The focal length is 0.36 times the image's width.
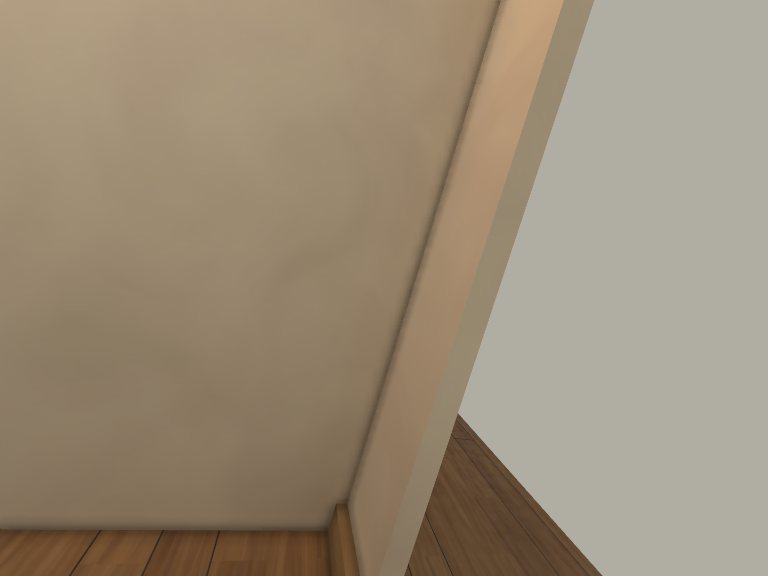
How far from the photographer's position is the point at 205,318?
701mm

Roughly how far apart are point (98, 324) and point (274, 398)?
0.414 m

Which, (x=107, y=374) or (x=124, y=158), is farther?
(x=107, y=374)

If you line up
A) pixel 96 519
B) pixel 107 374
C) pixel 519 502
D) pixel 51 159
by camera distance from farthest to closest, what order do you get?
pixel 519 502
pixel 96 519
pixel 107 374
pixel 51 159

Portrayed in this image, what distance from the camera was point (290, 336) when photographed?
76.1cm

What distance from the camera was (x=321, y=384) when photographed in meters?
0.803

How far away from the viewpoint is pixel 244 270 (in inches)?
27.82

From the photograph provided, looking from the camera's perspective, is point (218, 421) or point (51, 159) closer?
point (51, 159)

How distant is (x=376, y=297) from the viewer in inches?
31.66

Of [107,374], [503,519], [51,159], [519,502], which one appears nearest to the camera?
[51,159]

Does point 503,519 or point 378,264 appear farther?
point 503,519

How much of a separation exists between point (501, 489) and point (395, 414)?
94.0cm

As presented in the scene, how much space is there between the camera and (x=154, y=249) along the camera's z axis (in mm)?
652

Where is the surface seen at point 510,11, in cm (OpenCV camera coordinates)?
(29.5, -64.5, 69.8)

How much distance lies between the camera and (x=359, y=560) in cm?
72.0

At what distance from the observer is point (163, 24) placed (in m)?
0.594

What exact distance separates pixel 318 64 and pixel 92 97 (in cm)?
45.1

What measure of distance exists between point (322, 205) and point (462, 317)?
42.5 centimetres

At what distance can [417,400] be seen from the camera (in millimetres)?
651

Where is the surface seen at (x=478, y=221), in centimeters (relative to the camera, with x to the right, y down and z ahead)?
(19.0, -13.4, 60.1)

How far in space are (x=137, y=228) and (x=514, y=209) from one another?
2.544 feet

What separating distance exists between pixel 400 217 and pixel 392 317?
0.270 metres

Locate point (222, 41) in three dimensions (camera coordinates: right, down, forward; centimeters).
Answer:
(-33.7, -51.4, 62.3)
